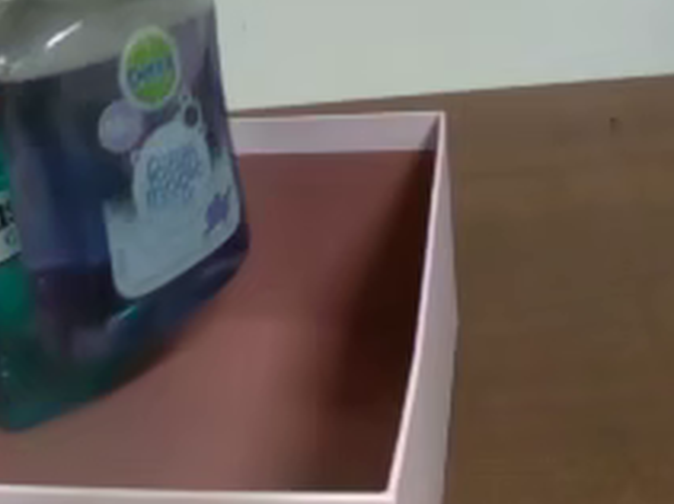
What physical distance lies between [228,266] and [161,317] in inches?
1.13

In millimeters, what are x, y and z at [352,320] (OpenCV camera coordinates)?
(6, 28, 430)

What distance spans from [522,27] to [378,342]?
0.272 meters

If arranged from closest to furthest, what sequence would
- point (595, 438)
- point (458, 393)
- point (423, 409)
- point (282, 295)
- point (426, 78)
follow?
point (423, 409) < point (595, 438) < point (458, 393) < point (282, 295) < point (426, 78)

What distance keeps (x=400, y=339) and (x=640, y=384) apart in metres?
0.093

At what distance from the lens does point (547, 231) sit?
480 millimetres

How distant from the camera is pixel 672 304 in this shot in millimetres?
421

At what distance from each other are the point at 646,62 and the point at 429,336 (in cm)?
39.4

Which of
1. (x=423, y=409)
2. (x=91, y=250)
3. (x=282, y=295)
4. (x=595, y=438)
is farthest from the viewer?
(x=282, y=295)

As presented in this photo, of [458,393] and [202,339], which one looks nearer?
[458,393]

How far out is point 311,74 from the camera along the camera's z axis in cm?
63.3

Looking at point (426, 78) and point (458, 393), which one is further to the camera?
point (426, 78)

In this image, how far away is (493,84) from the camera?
2.070ft

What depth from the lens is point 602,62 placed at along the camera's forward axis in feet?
2.032

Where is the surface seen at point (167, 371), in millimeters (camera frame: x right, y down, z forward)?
(-68, 48, 416)

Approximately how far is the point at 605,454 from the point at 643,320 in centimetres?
8.1

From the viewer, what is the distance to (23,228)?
31.7 centimetres

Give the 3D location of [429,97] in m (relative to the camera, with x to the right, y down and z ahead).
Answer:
(0.056, -0.095, 0.631)

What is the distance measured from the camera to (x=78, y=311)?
329 mm

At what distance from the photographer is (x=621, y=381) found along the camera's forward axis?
1.256 feet

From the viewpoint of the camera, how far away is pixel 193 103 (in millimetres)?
310

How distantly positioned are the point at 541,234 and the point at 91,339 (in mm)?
227

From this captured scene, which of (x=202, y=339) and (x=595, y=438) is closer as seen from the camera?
(x=595, y=438)
